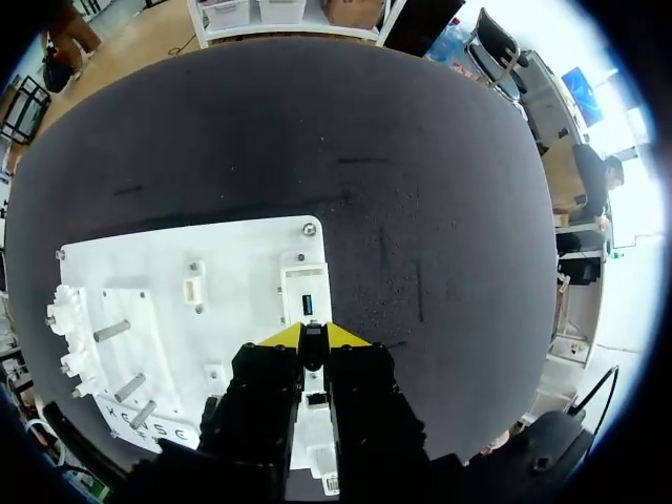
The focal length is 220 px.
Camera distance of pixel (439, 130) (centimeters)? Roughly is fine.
19
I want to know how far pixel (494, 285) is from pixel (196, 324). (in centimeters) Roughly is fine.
30
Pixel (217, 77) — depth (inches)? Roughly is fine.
6
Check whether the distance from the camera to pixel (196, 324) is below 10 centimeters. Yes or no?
no
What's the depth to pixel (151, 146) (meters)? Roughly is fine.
0.14
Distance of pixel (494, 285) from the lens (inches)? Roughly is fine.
8
